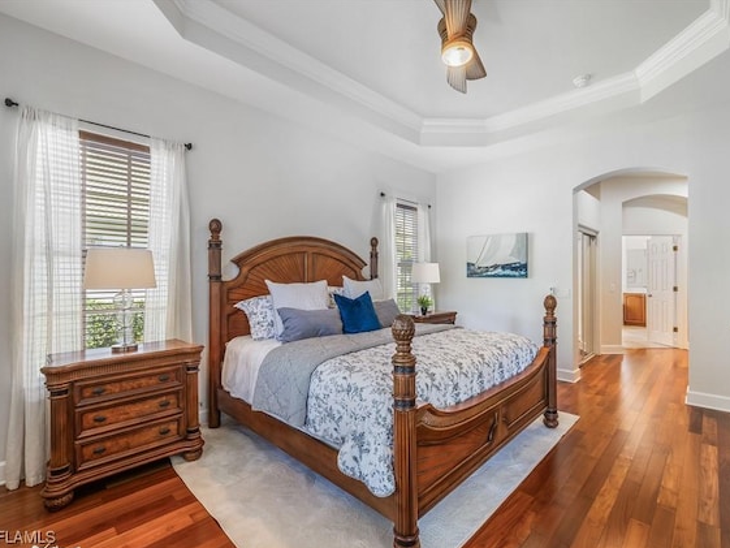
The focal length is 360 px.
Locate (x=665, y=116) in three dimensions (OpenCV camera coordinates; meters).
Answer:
(3.13, -1.64, 3.57)

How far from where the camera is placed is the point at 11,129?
2.38 m

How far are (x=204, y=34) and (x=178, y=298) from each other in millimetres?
1987

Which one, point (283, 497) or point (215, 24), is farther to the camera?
point (215, 24)

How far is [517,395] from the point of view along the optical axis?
2514 mm

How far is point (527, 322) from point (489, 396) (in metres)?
2.86

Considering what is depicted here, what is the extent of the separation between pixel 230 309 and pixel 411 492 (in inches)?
89.4

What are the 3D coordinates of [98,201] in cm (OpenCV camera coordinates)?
(-193, -53, 271)

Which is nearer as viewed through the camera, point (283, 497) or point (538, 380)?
point (283, 497)

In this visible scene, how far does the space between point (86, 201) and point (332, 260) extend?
220 centimetres

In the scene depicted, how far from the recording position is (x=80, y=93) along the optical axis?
2639 millimetres

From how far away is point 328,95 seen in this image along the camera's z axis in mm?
3445

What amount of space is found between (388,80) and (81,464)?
3.79 m

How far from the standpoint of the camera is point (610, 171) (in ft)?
13.1

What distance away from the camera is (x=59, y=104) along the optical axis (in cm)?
256

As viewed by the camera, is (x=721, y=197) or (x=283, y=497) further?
(x=721, y=197)

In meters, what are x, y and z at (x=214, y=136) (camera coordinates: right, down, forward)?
(-1.35, -1.24, 3.29)

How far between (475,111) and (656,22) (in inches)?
70.5

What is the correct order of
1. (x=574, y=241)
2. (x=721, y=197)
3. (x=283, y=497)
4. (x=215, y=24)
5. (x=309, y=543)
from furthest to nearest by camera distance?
(x=574, y=241), (x=721, y=197), (x=215, y=24), (x=283, y=497), (x=309, y=543)

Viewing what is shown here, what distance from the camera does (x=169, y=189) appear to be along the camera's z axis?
2.98 meters

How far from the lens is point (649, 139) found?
3.73 meters

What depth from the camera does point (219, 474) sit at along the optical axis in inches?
94.1

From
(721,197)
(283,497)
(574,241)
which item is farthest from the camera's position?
(574,241)
